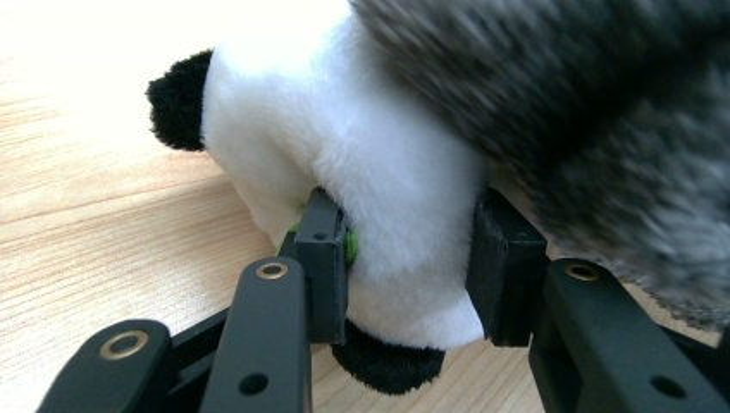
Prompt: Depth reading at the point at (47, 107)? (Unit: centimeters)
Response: 16.3 cm

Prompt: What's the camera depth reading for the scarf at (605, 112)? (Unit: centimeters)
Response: 7.1 cm

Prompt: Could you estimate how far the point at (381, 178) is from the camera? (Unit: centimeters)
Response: 8.4 cm

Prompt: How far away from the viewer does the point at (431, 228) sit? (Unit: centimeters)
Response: 8.7 cm

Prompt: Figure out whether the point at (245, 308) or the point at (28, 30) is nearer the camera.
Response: The point at (245, 308)

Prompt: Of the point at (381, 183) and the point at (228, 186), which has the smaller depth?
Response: The point at (381, 183)

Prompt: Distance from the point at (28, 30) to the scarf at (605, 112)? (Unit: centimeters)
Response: 24.8 cm

